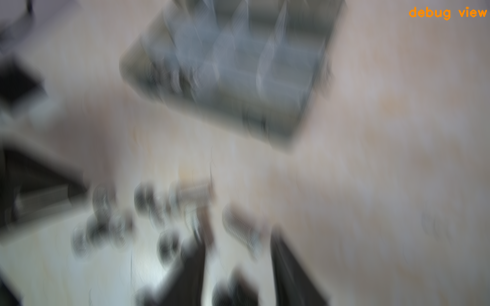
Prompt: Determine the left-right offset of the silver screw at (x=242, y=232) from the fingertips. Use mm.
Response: 7 mm right

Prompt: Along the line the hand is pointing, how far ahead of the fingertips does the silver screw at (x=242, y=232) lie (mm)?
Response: 73 mm

